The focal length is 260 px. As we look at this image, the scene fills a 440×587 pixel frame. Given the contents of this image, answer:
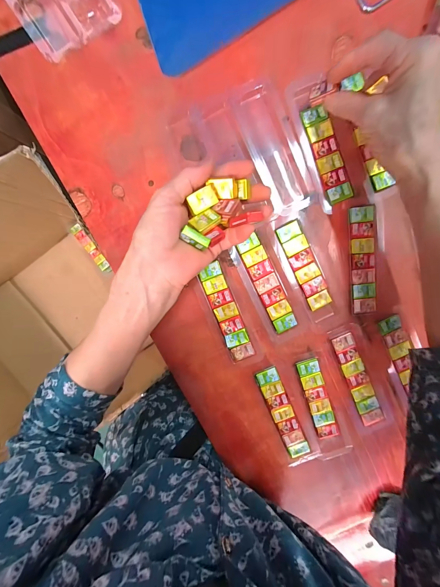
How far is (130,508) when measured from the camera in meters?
0.211

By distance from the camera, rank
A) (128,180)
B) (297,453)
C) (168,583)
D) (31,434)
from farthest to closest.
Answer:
(297,453) → (128,180) → (31,434) → (168,583)

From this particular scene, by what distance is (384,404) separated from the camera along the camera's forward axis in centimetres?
31.6

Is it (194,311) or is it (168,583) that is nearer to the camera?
(168,583)

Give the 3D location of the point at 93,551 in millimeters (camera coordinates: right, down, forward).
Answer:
(-85, 174, 173)

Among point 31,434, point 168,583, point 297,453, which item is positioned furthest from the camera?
point 297,453

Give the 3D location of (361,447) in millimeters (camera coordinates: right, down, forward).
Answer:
(180, 197, 327)

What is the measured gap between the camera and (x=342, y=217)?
0.940 feet

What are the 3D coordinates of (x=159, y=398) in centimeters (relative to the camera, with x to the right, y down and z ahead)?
(-8.9, 15.3, 37.7)

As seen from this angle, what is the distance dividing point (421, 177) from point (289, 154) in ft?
0.426

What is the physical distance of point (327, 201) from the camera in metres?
0.281

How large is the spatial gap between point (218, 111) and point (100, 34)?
14.3cm

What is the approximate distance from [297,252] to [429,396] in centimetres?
17.9

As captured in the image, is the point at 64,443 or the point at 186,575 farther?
the point at 64,443

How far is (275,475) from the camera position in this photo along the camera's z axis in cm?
33.7

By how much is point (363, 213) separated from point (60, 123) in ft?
1.133

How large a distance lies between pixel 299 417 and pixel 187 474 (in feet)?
0.475

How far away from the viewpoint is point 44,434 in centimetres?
23.8

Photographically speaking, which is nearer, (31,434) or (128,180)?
(31,434)

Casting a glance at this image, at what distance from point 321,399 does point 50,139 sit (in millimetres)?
427

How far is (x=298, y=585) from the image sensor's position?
0.601ft

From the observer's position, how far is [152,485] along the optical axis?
0.240m

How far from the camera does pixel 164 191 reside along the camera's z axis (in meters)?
0.205
